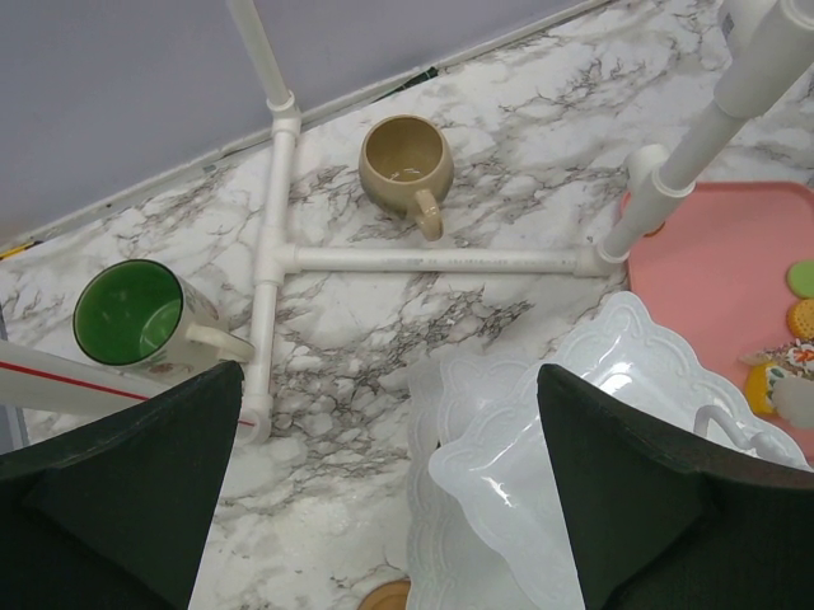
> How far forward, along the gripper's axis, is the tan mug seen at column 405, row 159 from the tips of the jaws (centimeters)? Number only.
40
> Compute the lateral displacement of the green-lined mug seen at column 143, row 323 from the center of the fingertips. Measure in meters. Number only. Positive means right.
-0.27
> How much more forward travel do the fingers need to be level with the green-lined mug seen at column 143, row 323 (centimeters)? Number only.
23
